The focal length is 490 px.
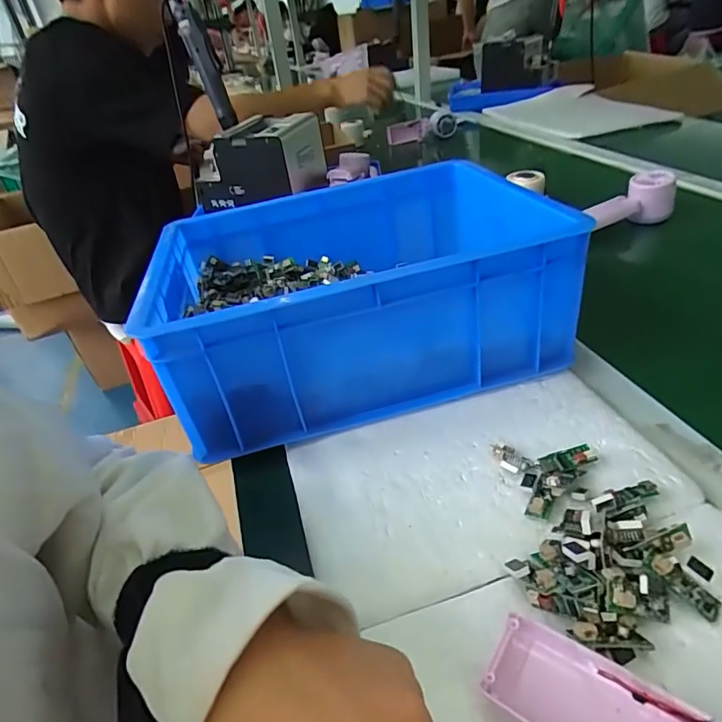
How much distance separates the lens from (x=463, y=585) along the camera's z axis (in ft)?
0.928

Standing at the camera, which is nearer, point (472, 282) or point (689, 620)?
point (689, 620)

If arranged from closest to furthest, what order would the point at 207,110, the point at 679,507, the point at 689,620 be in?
the point at 689,620 < the point at 679,507 < the point at 207,110

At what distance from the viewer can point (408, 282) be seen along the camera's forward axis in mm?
334

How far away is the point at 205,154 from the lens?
1142 millimetres

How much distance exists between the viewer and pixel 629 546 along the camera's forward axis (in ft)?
0.899

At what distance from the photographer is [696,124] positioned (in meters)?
1.014

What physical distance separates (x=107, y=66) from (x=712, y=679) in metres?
1.058

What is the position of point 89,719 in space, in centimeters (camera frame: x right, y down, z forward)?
(-13.2, 17.4, 23.6)

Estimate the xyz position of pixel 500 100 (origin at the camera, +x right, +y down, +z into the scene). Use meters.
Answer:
(0.372, -0.692, 1.296)

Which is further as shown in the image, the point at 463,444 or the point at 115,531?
the point at 463,444

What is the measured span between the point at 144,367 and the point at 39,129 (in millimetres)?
518

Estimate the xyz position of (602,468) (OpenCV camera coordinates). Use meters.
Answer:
(0.163, 0.072, 0.329)

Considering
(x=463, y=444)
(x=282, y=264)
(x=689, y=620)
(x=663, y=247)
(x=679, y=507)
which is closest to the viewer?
(x=689, y=620)

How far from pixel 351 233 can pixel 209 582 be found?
0.414 metres

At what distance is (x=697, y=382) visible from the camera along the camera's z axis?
0.734m

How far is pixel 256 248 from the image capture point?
53.2cm

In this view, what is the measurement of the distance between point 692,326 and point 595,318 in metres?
0.136

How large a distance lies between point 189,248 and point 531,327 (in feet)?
1.175

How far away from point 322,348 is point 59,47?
0.833m

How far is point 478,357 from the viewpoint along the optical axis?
395 mm

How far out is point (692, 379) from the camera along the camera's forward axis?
737 mm

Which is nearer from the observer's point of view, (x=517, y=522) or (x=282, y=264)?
(x=517, y=522)
